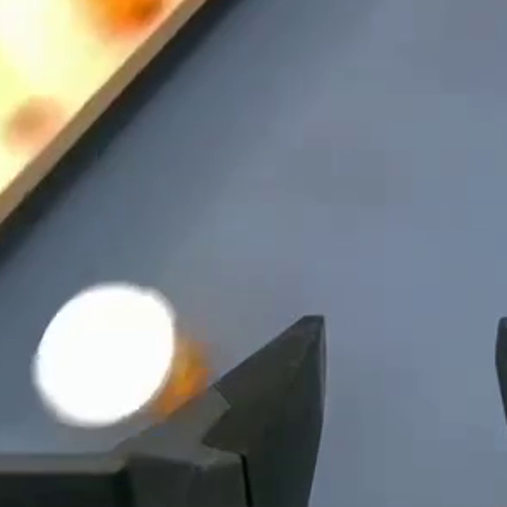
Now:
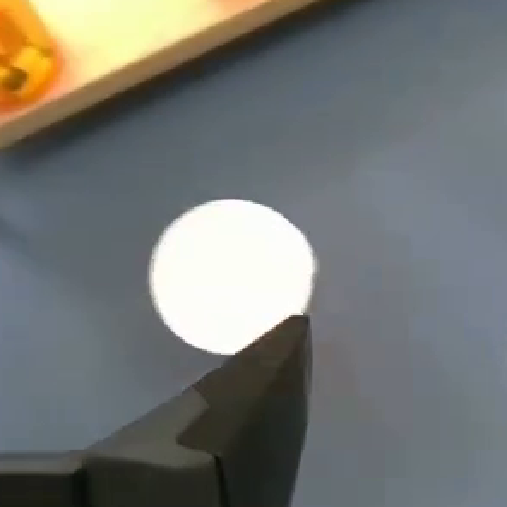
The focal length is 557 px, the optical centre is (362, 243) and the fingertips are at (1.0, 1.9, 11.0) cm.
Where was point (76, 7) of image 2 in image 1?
out of view
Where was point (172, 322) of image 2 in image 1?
[65, 408]
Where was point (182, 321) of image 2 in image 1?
[76, 403]
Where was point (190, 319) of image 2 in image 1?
[83, 399]
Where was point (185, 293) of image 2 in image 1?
[71, 381]
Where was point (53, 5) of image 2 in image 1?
out of view
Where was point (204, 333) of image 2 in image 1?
[98, 405]
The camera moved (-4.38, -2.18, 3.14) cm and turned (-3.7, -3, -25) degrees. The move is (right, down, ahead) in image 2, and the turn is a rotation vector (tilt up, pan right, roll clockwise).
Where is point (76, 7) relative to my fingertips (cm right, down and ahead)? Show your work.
Same point in image 1: out of view, so can't triangulate
Depth ≈ 19.5 cm
Right of the camera ≈ -10.2 cm
Down from the camera ≈ -8.3 cm
Offset = (right, down, depth) − fingertips = (-10.2, -8.3, 19.5) − (1.0, 1.9, 11.0) = (-11.2, -10.2, 8.5) cm
Between the fingers? no
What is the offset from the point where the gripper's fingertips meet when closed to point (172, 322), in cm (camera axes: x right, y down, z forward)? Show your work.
Same point in image 1: (65, 408)
Lens distortion: small
With the camera's turn undone = (65, 408) rotated by (3.7, 3, 25) degrees = (71, 238)
Parallax in x = 71 − 172 = -101 px
Pixels from centre = 71 − 362 = -291 px
Depth = (focal length × move right − pixels from centre × move ahead) / parallax = (557 × (-4.38) − (-291) × 3.14) / (-101) = (-2439.66 − (-913.74)) / (-101) = -1525.92 / (-101) = 15.1 cm
Right of the camera = (x − centre x) × depth / focal length = (172 − 362) × 15.1 / 557 = -5.2 cm
Down from the camera = (y − centre y) × depth / focal length = (322 − 243) × 15.1 / 557 = 2.1 cm
Offset = (right, down, depth) − fingertips = (-5.2, 2.1, 15.1) − (1.0, 1.9, 11.0) = (-6.2, 0.2, 4.1) cm
Between the fingers? no
